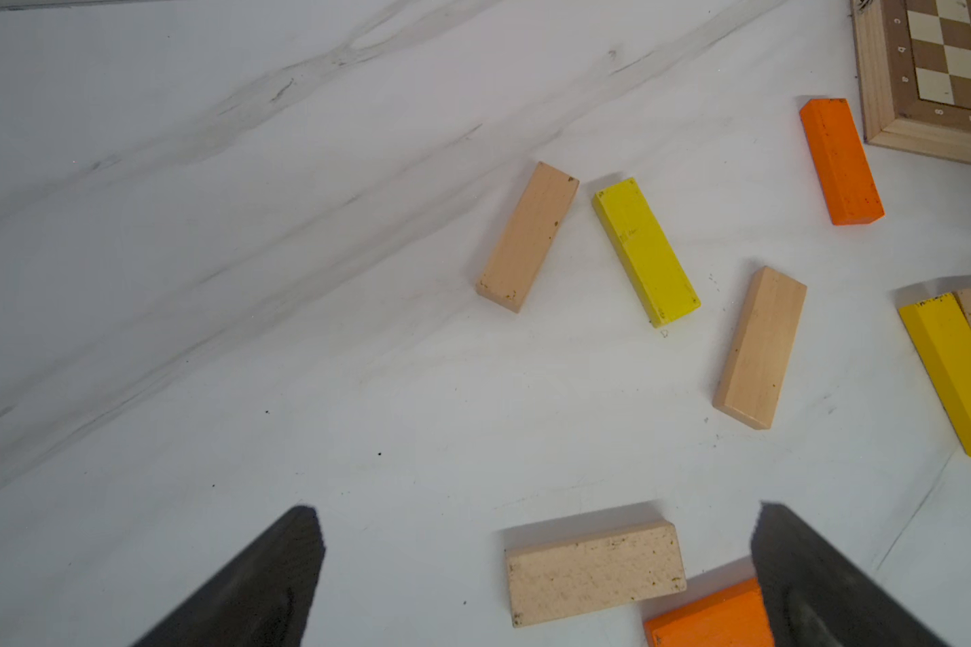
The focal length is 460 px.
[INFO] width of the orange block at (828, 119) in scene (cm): 3.4
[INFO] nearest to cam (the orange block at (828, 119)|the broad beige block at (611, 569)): broad beige block
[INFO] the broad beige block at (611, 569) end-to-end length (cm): 8.7
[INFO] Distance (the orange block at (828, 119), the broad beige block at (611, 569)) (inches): 12.2
